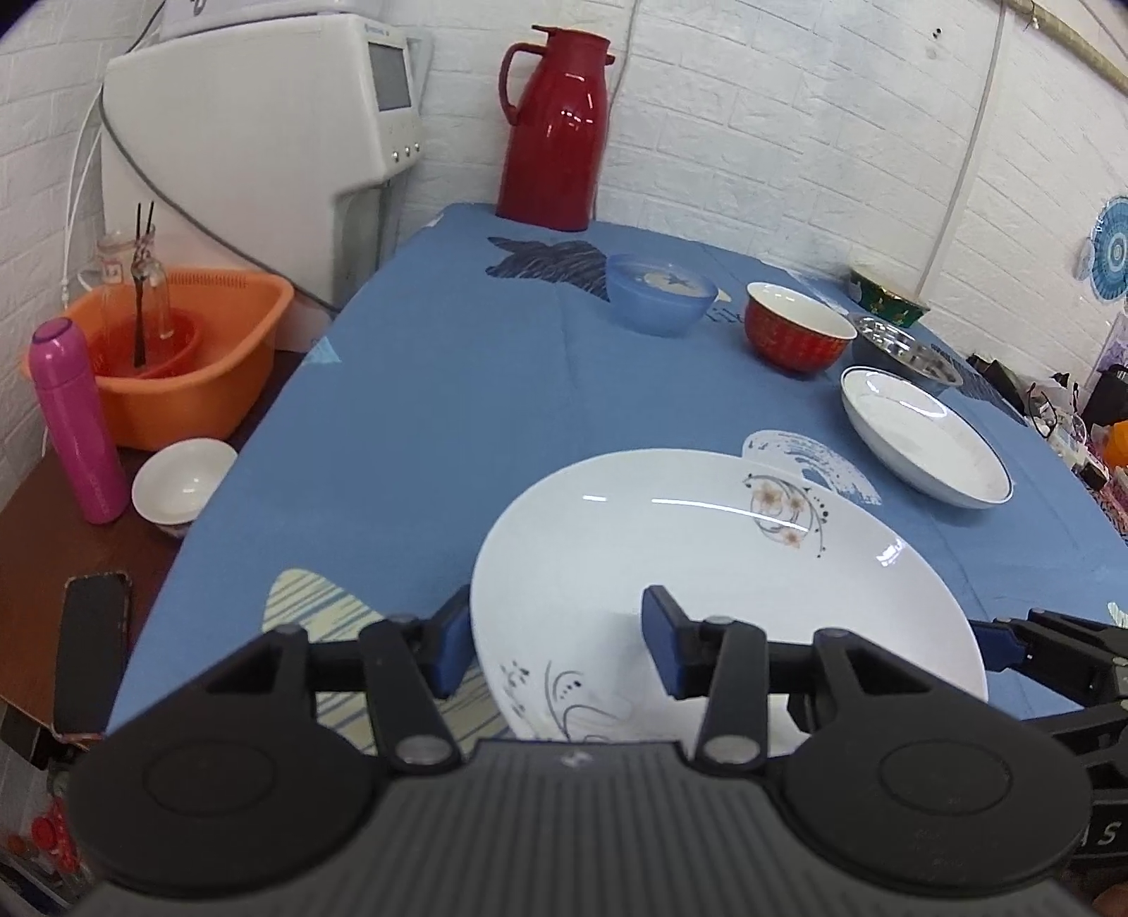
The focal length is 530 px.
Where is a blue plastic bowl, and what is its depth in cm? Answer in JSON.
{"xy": [656, 298], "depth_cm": 40.4}
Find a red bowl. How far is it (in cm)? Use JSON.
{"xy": [797, 332], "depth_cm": 39.3}
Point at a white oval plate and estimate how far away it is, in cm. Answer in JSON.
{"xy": [742, 539], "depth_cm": 19.3}
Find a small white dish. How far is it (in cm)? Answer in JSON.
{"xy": [926, 444], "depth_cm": 38.6}
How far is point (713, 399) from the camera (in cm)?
36.7
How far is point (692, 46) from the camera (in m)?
0.597
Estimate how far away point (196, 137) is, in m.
0.414
